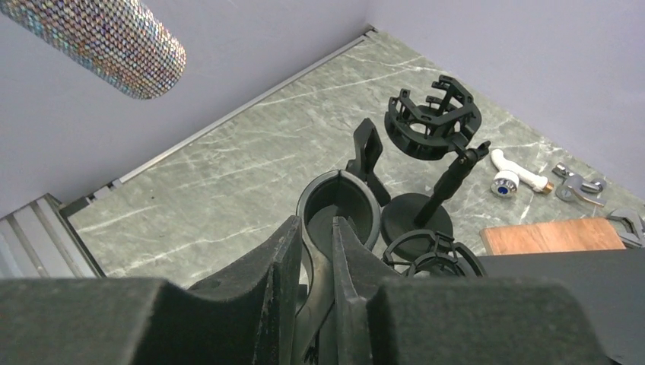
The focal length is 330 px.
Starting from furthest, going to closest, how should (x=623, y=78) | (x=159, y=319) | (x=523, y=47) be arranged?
(x=523, y=47), (x=623, y=78), (x=159, y=319)

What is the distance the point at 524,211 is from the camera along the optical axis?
1.754 feet

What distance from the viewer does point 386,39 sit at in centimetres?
74.1

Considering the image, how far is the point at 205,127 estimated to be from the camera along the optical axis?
58.2 centimetres

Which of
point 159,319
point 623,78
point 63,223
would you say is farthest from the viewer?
point 623,78

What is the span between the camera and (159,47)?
0.148 m

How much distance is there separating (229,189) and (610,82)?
2.032ft

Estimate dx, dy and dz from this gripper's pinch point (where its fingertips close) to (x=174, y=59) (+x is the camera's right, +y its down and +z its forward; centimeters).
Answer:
(-6.9, -7.7, 1.0)

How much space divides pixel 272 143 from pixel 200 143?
0.119 meters

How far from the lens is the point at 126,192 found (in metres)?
0.490

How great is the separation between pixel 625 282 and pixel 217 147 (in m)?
0.610

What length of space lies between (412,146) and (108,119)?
41.7cm

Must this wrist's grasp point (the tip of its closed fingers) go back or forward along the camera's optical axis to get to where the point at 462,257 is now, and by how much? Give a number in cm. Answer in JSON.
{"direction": "forward", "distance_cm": 13.4}

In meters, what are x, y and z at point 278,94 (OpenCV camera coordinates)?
(-0.095, -0.163, 0.621)

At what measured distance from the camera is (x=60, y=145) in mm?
436

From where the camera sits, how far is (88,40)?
4.94 inches

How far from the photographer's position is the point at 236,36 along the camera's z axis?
1.733 ft

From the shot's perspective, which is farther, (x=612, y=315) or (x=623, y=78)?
(x=623, y=78)

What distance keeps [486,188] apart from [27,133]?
2.148ft

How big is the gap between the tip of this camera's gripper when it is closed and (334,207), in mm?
35

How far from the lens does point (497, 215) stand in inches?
20.73

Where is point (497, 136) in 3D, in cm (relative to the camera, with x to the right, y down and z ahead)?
(31.8, -8.4, 61.6)

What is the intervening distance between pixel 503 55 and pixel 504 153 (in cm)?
18.3

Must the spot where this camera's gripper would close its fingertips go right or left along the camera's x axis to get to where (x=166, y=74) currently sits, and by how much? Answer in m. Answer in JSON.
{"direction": "left", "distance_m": 0.072}

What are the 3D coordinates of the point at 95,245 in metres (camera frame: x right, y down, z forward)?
(-0.317, 0.088, 0.445)

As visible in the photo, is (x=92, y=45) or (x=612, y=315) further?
(x=612, y=315)

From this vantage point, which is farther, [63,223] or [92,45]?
[63,223]
